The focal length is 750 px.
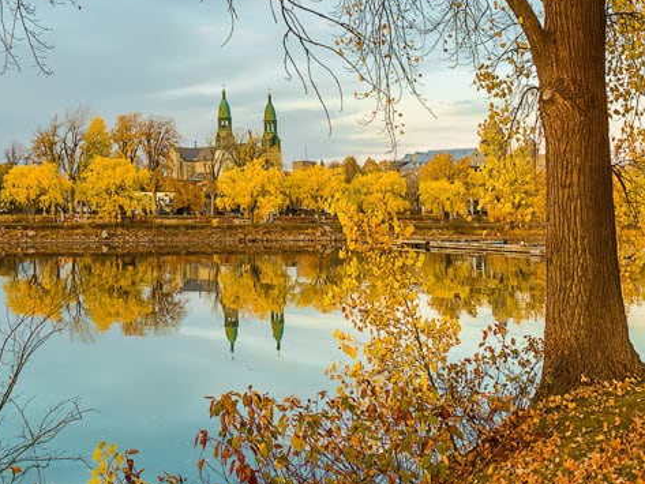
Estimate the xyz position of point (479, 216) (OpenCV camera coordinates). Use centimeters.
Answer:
(1590, -267, 7480)

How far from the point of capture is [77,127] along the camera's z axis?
216 ft

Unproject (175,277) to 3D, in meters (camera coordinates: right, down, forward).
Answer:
(-6.76, 1.49, 36.86)

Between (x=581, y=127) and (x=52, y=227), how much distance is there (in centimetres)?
6087

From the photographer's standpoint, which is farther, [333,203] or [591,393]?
[333,203]

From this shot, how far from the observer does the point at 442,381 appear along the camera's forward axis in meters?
7.95

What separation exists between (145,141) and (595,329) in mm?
65238

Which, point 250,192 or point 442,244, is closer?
point 442,244

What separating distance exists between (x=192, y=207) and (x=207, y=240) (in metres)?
21.7

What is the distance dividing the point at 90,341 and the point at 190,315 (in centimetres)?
462

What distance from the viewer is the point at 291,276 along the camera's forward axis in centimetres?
3631

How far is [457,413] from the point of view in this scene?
7420 mm

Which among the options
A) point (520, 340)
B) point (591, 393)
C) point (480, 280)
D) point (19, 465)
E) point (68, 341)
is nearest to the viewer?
point (591, 393)

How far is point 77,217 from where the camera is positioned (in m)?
68.9

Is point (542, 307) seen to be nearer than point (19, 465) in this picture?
No

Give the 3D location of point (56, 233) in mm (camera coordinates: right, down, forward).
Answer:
(-19984, -946, 60336)

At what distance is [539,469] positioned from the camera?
18.3 feet

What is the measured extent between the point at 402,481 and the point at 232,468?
1.46 meters

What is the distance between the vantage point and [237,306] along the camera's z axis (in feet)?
85.6

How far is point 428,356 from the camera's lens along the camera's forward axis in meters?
7.80

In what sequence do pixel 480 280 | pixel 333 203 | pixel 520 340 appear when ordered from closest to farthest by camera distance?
pixel 333 203 < pixel 520 340 < pixel 480 280

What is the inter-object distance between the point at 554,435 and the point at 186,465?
5583mm

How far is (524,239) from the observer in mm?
55340
